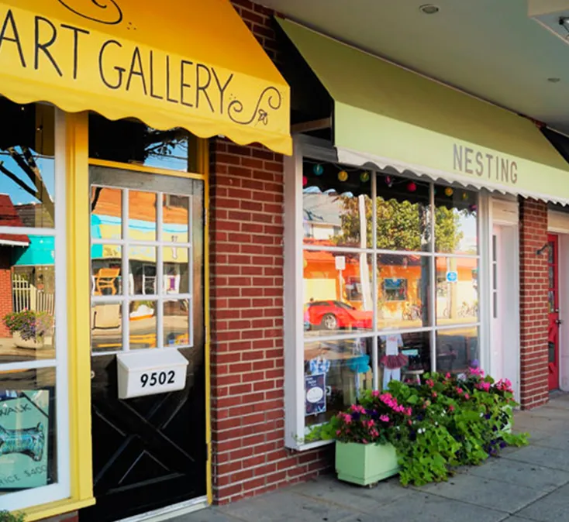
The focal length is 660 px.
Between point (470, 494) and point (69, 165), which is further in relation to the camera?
point (470, 494)

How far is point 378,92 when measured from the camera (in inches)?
209

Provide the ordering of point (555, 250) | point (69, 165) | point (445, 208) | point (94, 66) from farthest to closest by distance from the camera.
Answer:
point (555, 250) → point (445, 208) → point (69, 165) → point (94, 66)

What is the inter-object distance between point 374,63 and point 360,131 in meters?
1.36

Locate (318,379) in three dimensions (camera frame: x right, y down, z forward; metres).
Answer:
(0.29, 0.99, 5.48)

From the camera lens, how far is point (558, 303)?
9.87m

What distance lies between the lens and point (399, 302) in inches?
250

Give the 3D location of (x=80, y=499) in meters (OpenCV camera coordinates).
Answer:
(-1.22, 1.43, 3.93)

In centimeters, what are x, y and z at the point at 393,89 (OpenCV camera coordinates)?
(93, -147, 562)

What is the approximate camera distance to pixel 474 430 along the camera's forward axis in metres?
5.77

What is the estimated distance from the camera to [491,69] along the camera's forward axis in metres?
6.26

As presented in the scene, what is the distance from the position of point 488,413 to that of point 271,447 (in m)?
2.20

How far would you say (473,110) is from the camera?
676cm

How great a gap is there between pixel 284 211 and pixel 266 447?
182cm

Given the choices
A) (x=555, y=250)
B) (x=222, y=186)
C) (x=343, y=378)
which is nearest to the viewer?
(x=222, y=186)

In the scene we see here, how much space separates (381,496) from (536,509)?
1.09 metres

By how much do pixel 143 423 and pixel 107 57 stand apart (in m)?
2.34

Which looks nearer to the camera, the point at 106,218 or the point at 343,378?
the point at 106,218

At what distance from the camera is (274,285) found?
5.09 meters

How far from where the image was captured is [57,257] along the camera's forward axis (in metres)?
3.97

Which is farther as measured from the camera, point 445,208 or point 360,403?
point 445,208

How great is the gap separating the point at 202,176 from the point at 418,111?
2048 millimetres

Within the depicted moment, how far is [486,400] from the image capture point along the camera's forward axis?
603 cm
